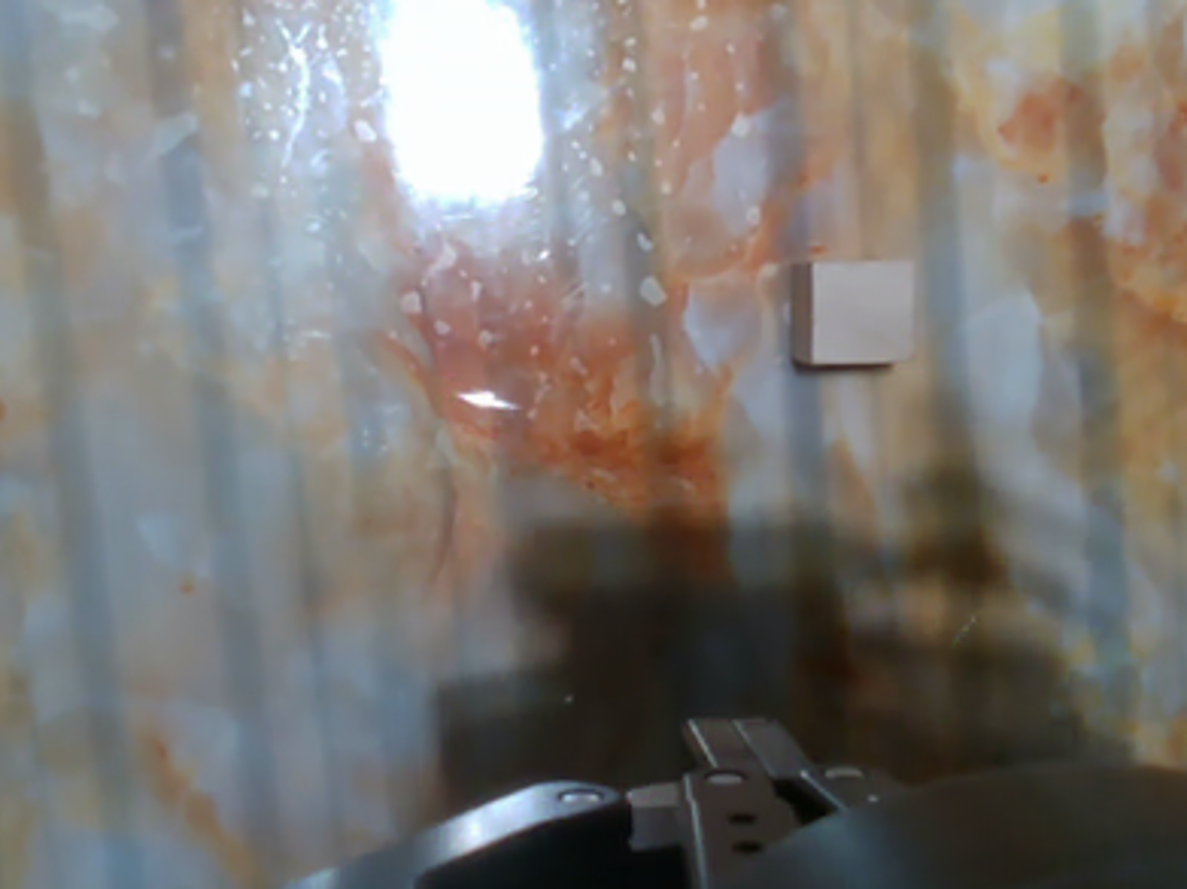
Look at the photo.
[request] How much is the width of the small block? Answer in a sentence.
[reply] The estimated width of the small block is 1.3 in.
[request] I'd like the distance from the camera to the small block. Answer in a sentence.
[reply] The z-distance from the camera to the small block is 15.5 in.
